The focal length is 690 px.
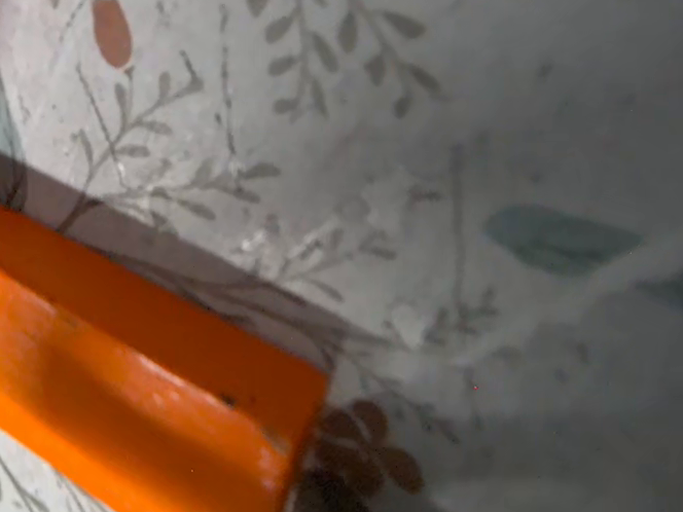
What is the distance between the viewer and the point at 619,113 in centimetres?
7.9

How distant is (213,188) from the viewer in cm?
9.5

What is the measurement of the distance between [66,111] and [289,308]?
0.137ft

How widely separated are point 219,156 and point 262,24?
1.8cm

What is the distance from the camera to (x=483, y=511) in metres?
0.103

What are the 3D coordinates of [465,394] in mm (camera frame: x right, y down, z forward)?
(13, 15, 97)

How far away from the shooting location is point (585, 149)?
0.081 m

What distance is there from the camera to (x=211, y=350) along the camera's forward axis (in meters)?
0.097

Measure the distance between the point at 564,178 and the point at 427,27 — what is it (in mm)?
20

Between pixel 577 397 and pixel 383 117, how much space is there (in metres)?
0.035

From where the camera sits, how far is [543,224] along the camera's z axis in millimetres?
85

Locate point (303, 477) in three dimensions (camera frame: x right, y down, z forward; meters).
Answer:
(-0.006, 0.027, 0.104)

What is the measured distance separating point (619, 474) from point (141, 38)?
72 mm

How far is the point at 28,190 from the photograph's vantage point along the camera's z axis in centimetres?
10.5

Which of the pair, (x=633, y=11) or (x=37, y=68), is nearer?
(x=633, y=11)

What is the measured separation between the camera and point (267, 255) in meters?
0.097

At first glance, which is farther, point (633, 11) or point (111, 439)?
point (111, 439)

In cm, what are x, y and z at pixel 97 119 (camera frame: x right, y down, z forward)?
(-3.5, -1.8, 9.6)

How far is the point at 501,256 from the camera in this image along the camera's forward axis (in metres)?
0.088
